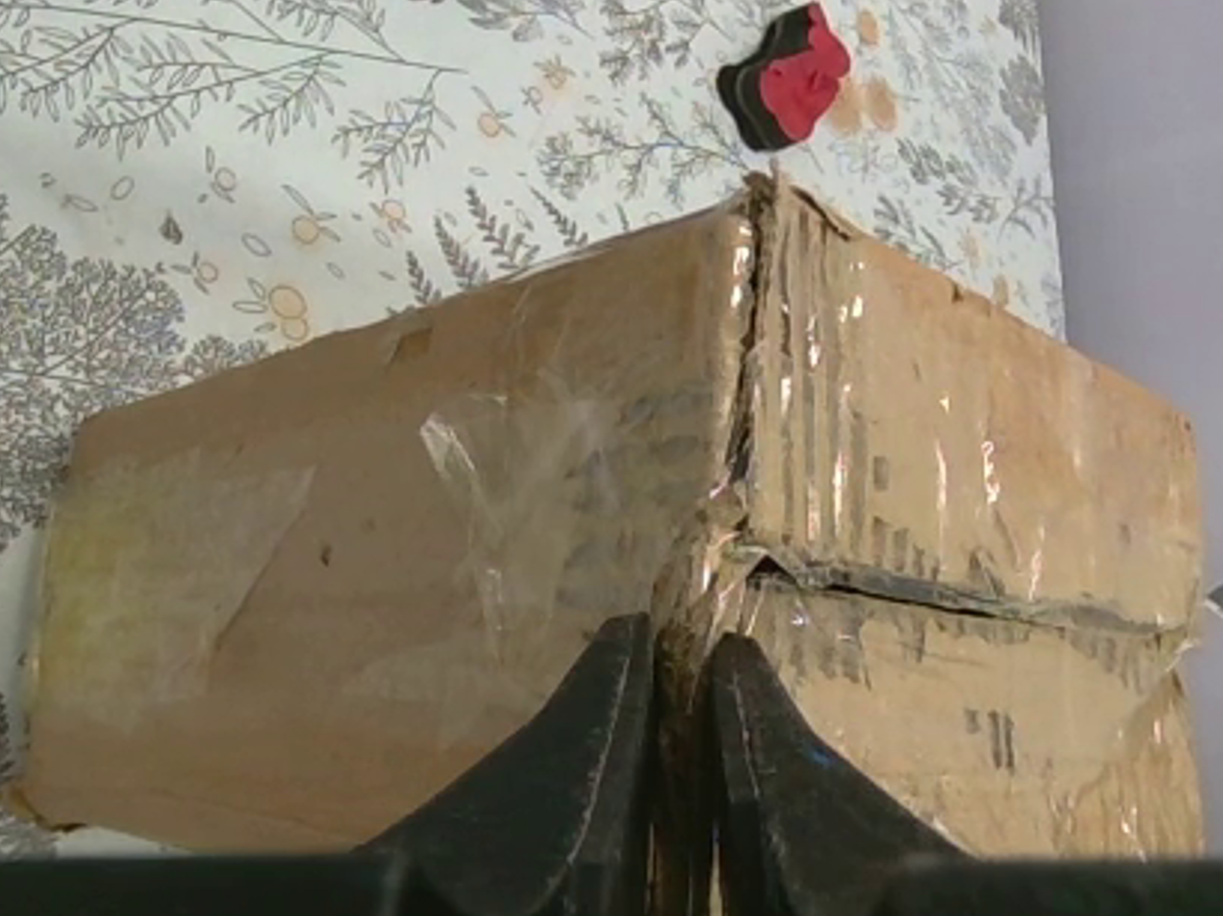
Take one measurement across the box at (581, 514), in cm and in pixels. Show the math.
Physical size ≈ 26.0 cm
Edge pixels: (56, 512), (1198, 517)
Size in pixels = √((1198 − 56)² + (517 − 512)²) = 1142 px
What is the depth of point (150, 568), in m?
0.239
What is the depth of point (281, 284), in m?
0.340
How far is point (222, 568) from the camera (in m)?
0.218
